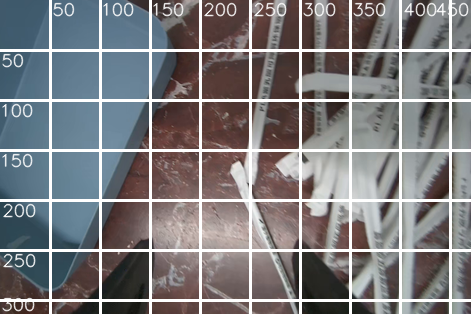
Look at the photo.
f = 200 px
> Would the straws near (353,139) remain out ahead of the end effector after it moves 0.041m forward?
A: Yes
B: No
A
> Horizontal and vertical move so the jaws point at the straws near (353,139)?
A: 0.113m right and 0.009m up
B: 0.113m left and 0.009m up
A
